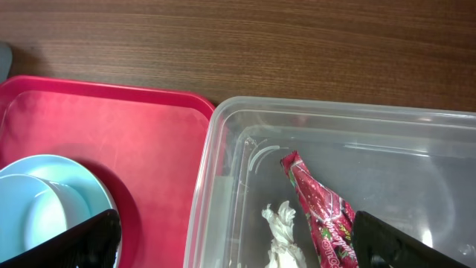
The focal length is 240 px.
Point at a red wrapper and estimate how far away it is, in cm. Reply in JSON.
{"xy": [329, 212], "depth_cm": 21.3}
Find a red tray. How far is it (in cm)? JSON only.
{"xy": [128, 129], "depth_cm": 27.2}
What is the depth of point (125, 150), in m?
0.269
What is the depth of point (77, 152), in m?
0.277
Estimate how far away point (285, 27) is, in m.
0.269
